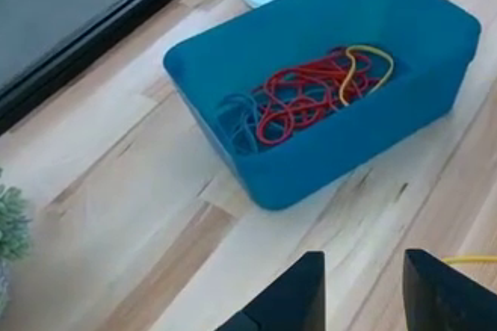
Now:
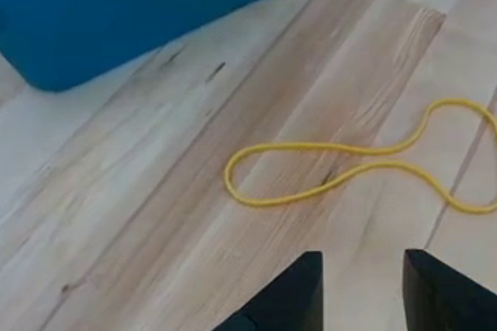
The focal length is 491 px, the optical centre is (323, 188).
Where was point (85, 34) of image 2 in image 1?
[309, 169]
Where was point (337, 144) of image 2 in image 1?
out of view
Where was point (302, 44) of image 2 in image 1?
[470, 165]
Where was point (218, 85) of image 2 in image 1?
[405, 203]
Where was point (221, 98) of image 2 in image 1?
[409, 215]
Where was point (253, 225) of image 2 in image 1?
hidden
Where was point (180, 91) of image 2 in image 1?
[374, 209]
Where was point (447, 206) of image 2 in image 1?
out of view
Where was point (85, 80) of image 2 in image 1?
[299, 200]
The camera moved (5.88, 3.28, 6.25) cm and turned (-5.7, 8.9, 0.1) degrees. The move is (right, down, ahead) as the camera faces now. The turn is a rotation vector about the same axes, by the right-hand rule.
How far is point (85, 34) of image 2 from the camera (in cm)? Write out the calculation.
In image 1: (309, 169)
Lens distortion: small
With the camera's turn undone = (309, 169) rotated by (5.7, -8.9, -0.1) degrees = (231, 119)
Disparity in x = 231 - 85 = 146 px
Pixels from centre = 231 - 323 = -92 px
Depth = (focal length * move right - pixels from centre * move ahead) / disparity = (491 * 5.88 - (-92) * 6.25) / 146 = (2887.08 - (-575)) / 146 = 3462.08 / 146 = 23.7 cm
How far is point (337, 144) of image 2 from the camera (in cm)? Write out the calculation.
In image 1: out of view, so can't triangulate
Depth ≈ 24.1 cm
